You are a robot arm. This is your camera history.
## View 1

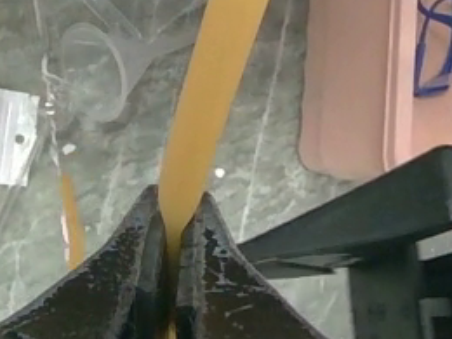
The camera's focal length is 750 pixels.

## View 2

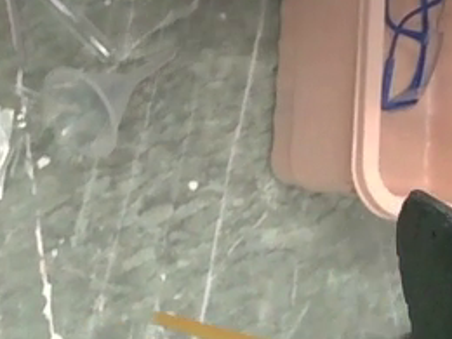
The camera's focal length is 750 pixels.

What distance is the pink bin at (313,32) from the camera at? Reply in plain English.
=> I'd estimate 20.8 inches.
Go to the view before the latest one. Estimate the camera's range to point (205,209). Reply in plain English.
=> Close to 4.9 inches.
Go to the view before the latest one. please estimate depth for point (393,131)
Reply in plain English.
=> Estimated at 17.3 inches.
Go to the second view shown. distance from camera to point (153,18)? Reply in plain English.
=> About 21.3 inches.
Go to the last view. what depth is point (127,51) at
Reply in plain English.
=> It's roughly 20.9 inches from the lens.
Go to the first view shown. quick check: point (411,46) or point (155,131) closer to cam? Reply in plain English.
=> point (411,46)
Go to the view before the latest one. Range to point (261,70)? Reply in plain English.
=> 22.2 inches or so.
